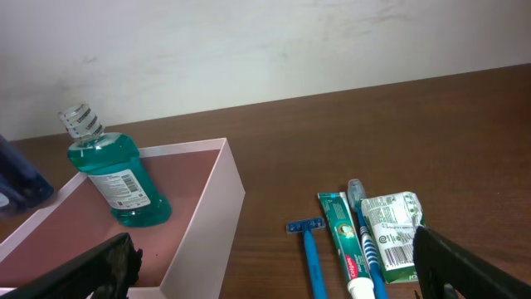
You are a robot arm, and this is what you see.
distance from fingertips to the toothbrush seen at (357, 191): 23.8 cm
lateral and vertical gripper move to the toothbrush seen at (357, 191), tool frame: right 10.6 cm and down 10.1 cm
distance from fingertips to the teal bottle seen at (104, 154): 26.4 cm
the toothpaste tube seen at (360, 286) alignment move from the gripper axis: right 7.9 cm and down 12.2 cm
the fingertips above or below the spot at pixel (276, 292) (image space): above
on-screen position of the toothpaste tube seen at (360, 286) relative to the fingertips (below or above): below
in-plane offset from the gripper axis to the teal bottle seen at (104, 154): left 17.5 cm and down 5.6 cm
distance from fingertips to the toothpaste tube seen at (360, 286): 16.7 cm
